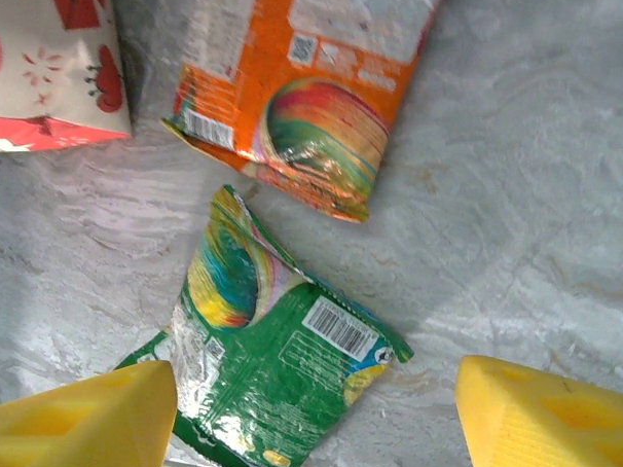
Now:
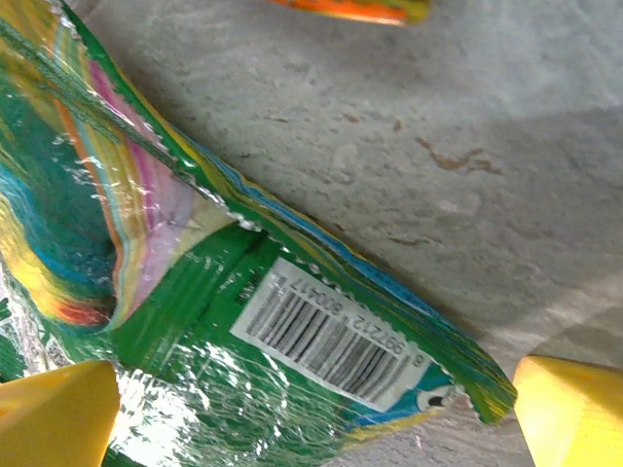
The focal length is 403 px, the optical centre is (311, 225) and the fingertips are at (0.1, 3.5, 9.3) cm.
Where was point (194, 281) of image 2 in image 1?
[288, 304]
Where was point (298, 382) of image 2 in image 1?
[326, 346]
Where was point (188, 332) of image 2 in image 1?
[283, 325]
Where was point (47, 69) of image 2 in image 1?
[237, 226]
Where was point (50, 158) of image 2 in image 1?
[238, 257]
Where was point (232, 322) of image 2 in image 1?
[302, 319]
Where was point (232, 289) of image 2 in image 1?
[302, 307]
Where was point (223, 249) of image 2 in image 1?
[300, 291]
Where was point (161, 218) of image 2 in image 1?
[277, 279]
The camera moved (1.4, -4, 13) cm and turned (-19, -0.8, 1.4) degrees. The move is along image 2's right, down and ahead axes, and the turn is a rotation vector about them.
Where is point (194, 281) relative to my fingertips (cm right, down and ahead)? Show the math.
Same point in image 1: (288, 304)
Lens distortion: small
Corrected for the turn = (288, 304) rotated by (19, 0.8, -1.4) degrees = (294, 169)
Disparity in y = 169 - 281 = -112 px
Pixels from centre = 169 - 225 = -56 px
Depth = (focal length · move down - pixels from centre · move ahead) / disparity = (403 · (-4) - (-56) · 13) / (-112) = (-1612 - (-728)) / (-112) = -884 / (-112) = 7.9 cm
Right of the camera = (x - centre x) · depth / focal length = (194 - 311) · 7.9 / 403 = -2.3 cm
Down from the camera = (y - centre y) · depth / focal length = (281 - 225) · 7.9 / 403 = 1.1 cm
From the fingertips = (right, down, depth) - fingertips = (-2.3, 1.1, 7.9) - (0.1, 3.5, 9.3) = (-2.4, -2.4, -1.4) cm
Between the fingers? no
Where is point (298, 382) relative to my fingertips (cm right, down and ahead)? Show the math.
Same point in image 1: (326, 346)
Lens distortion: small
Corrected for the turn = (326, 346) rotated by (19, 0.8, -1.4) degrees = (332, 208)
Disparity in y = 208 - 382 = -174 px
Pixels from centre = 208 - 225 = -17 px
Depth = (focal length · move down - pixels from centre · move ahead) / disparity = (403 · (-4) - (-17) · 13) / (-174) = (-1612 - (-221)) / (-174) = -1391 / (-174) = 8.0 cm
Right of the camera = (x - centre x) · depth / focal length = (298 - 311) · 8.0 / 403 = -0.3 cm
Down from the camera = (y - centre y) · depth / focal length = (382 - 225) · 8.0 / 403 = 3.1 cm
From the fingertips = (right, down, depth) - fingertips = (-0.3, 3.1, 8.0) - (0.1, 3.5, 9.3) = (-0.4, -0.4, -1.3) cm
Between the fingers? yes
